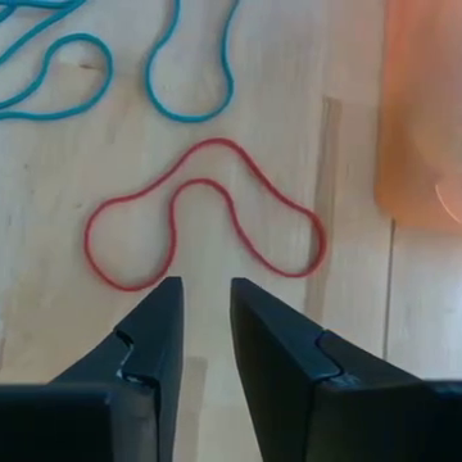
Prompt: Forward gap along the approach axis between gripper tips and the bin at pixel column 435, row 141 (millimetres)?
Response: ~76 millimetres.

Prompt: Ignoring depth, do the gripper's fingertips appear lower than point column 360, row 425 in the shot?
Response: No.

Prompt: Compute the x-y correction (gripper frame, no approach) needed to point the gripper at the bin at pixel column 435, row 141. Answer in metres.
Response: 0.095 metres to the right; 0.029 metres up.

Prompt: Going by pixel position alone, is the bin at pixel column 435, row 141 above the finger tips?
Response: Yes.

